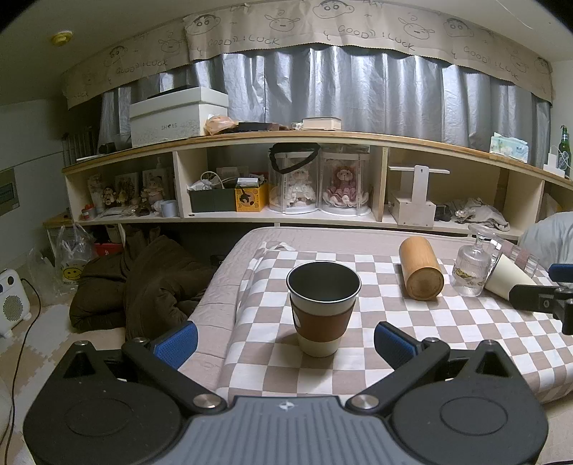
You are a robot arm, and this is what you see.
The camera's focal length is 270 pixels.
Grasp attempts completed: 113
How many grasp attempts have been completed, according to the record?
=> According to the record, 113 grasp attempts have been completed.
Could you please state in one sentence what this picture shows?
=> The picture shows a room in which black gripper jaws with blue tips are positioned before several cups on a checkered cloth, with a long shelf and grey curtains behind them.
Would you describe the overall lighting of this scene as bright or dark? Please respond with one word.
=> Bright
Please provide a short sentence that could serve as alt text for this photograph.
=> A robotic gripper faces cups on a checkered cloth in front of a cluttered wooden shelf.
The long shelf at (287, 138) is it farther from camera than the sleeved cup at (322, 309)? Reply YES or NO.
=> YES
